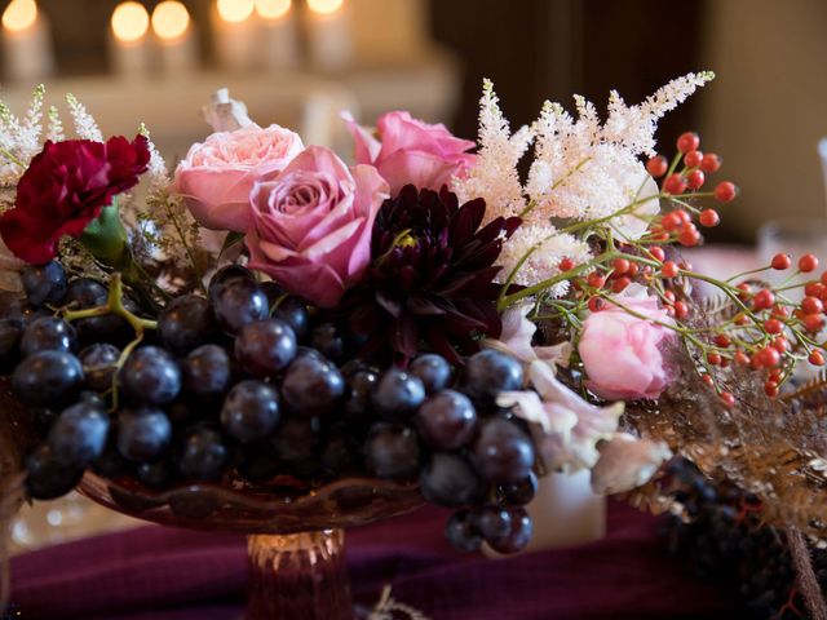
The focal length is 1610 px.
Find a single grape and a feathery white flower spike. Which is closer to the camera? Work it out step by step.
Single grape: at (47, 379), depth ≈ 52.4 cm
Feathery white flower spike: at (496, 162), depth ≈ 57.8 cm
Comparison: 52.4 < 57.8
Closer: single grape
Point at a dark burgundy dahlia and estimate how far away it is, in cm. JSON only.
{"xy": [430, 277], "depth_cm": 54.5}
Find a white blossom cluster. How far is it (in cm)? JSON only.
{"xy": [569, 173], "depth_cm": 57.5}
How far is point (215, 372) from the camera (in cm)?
52.7
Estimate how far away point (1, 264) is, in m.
0.58
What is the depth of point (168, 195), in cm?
59.2
